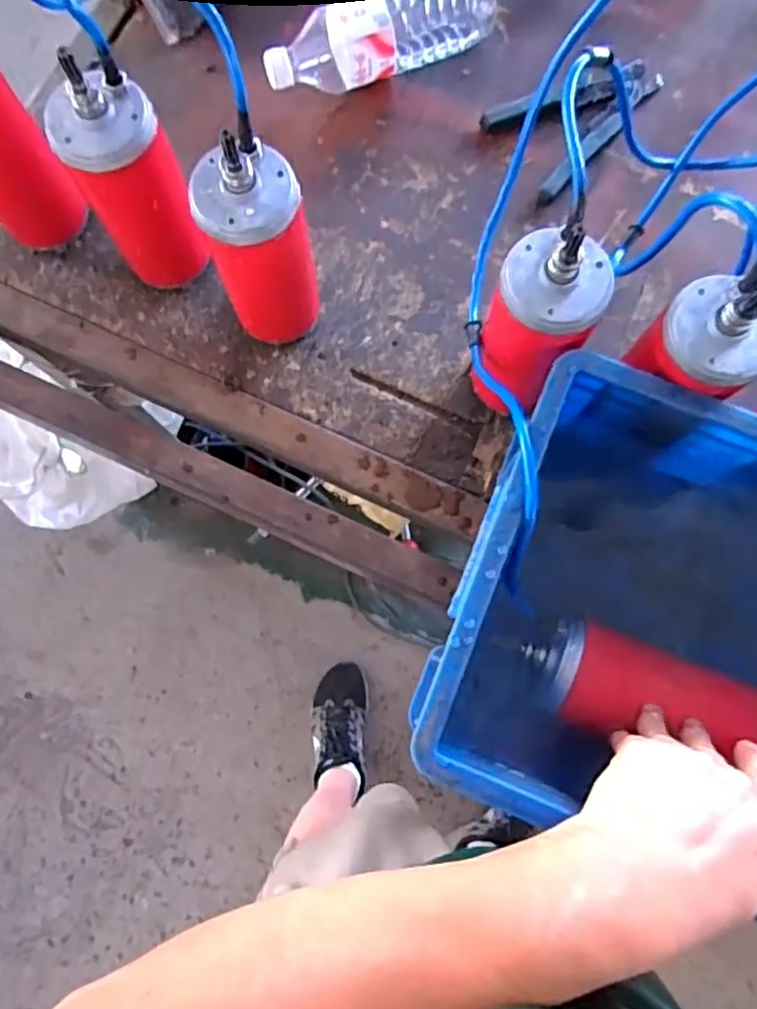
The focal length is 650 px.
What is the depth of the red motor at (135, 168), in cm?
52.8
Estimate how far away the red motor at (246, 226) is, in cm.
51.2
